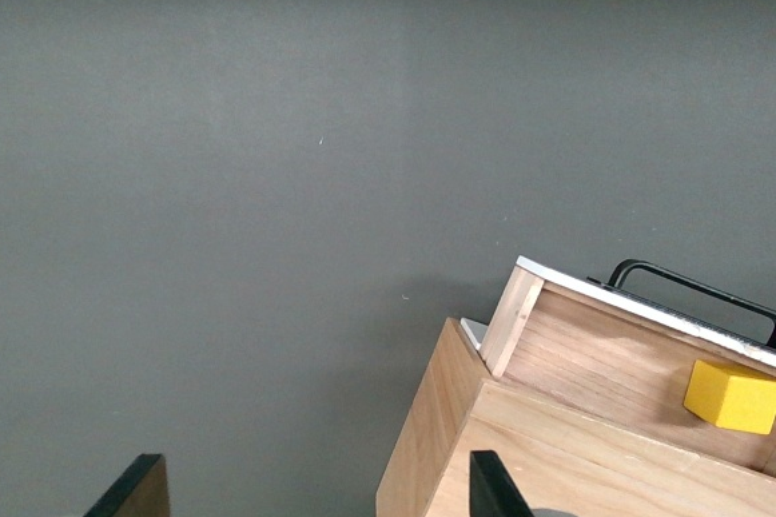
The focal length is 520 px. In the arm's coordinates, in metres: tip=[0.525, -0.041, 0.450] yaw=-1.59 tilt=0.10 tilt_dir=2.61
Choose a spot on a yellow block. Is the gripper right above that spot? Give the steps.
Yellow block: at (732, 397)
Going straight down, the gripper lands at: (364, 273)
Gap right in the picture ~ 0.328 m
Gap up in the picture ~ -0.089 m
Picture right, in the arm's axes = (cos(yaw), sin(yaw)) = (cos(-1.59), sin(-1.59)) = (-0.019, -1.000)
Picture up, in the arm's axes = (-sin(yaw), cos(yaw)) = (1.000, -0.019)
Move = gap right * picture right + gap up * picture up = 0.328 * (-0.019, -1.000) + (-0.089) * (1.000, -0.019) = (-0.095, -0.326) m
New position = tip + move = (0.525, -0.041) + (-0.095, -0.326) = (0.430, -0.367) m
Length of the move = sqrt((-0.095)**2 + (-0.326)**2) = 0.340 m
Lined up (within 0.02 m)? 0.340 >= 0.02, so no
